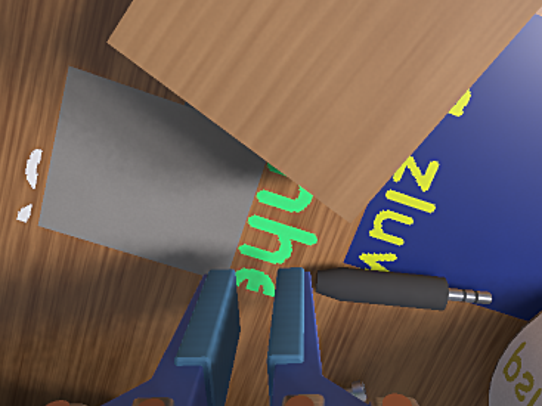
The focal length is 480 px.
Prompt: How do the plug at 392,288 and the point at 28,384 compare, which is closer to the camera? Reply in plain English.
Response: the plug at 392,288

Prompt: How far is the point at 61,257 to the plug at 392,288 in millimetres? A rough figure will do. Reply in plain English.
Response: About 95 mm apart.

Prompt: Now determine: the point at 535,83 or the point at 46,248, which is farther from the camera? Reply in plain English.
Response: The point at 46,248 is farther.

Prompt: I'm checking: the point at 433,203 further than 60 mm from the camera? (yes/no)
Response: Yes

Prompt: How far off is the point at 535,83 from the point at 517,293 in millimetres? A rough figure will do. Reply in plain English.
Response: It's about 62 mm.

